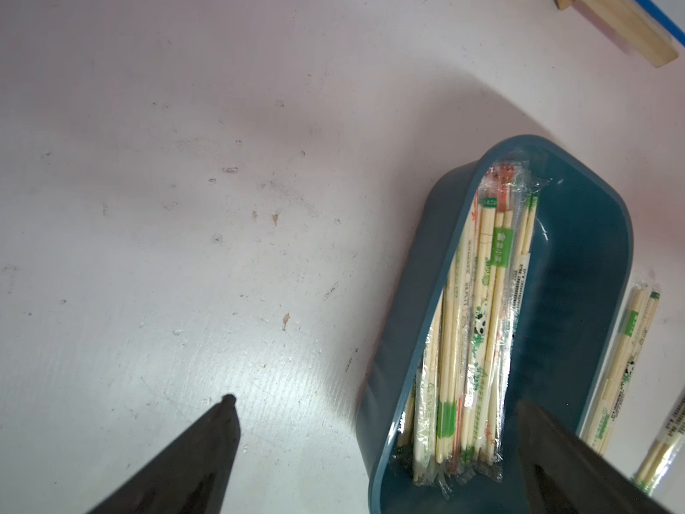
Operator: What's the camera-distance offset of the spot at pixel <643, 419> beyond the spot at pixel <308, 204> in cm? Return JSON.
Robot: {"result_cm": 15.2}
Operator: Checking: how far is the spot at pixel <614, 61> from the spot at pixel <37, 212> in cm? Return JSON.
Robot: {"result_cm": 44.1}
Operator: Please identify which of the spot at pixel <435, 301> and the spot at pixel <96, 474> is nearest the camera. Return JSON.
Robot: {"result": "spot at pixel <435, 301>"}
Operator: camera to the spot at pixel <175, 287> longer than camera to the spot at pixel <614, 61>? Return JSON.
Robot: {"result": false}
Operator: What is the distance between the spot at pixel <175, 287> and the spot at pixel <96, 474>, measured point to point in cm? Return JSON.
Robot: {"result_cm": 10.6}
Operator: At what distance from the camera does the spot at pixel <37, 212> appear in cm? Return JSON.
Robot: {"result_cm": 15.8}
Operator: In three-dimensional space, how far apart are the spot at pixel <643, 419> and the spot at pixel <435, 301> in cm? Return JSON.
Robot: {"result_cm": 42.6}
